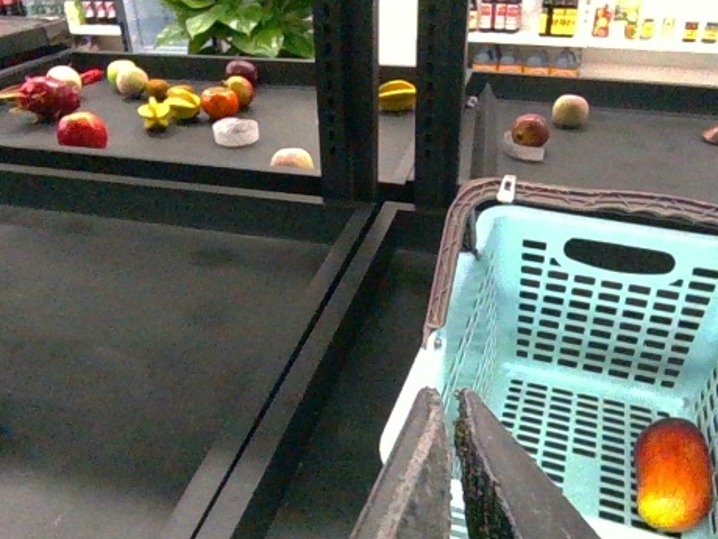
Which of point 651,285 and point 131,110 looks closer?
point 651,285

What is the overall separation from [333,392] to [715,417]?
0.388 m

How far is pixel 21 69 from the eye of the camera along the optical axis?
170.1 cm

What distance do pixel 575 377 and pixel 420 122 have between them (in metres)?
0.423

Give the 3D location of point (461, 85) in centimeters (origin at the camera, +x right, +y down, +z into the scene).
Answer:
(14.3, -25.6, 86.5)

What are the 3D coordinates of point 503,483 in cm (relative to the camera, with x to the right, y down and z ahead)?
(1.8, 2.7, 7.6)

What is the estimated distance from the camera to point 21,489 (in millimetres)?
601

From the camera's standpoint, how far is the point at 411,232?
97.2cm

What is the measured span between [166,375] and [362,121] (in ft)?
1.496

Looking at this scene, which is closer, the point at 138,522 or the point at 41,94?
the point at 138,522

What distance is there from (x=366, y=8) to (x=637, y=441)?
0.633 meters

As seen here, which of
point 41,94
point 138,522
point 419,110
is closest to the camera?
point 138,522

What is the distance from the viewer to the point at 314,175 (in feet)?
3.355

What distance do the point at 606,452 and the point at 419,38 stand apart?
22.59 inches

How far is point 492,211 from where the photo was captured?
638 millimetres

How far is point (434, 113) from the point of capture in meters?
0.883

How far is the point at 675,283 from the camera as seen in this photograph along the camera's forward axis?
0.617 metres

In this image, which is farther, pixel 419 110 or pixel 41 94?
pixel 41 94

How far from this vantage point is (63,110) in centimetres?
154.5

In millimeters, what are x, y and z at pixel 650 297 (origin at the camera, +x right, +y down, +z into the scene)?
(301, 29, 632)

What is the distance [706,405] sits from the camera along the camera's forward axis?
612mm

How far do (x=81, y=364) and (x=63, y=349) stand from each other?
0.049m

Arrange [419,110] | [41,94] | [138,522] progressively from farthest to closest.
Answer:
[41,94] > [419,110] > [138,522]
